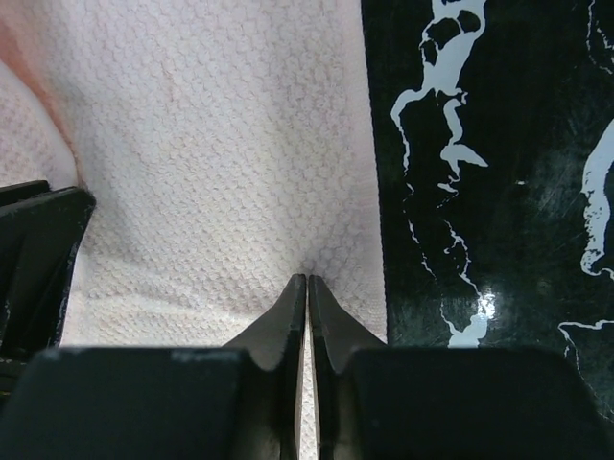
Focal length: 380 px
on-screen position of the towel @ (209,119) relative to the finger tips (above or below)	above
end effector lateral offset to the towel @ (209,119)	left by 36 millimeters
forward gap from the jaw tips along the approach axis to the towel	43 millimeters
